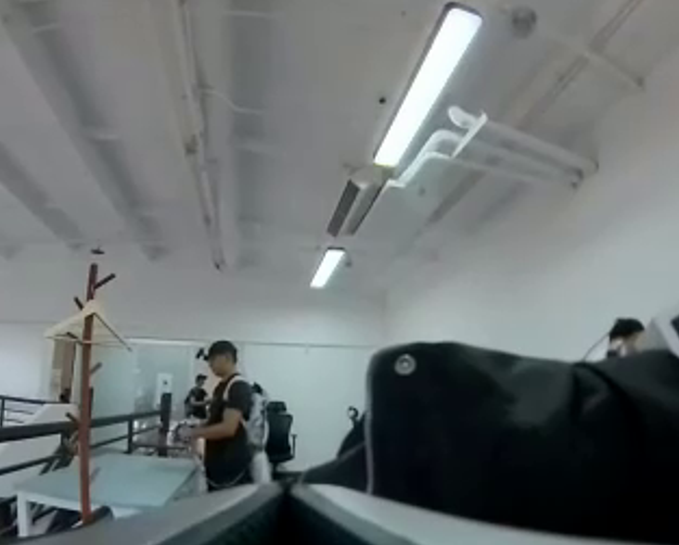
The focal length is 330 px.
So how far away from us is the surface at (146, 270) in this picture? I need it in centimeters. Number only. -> 509.0
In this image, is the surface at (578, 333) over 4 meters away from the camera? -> No.
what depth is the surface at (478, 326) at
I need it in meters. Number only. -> 3.782
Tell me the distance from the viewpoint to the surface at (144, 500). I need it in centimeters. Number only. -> 114.6
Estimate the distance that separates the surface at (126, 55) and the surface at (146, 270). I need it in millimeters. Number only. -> 3930
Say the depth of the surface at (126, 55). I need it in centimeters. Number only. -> 200.0
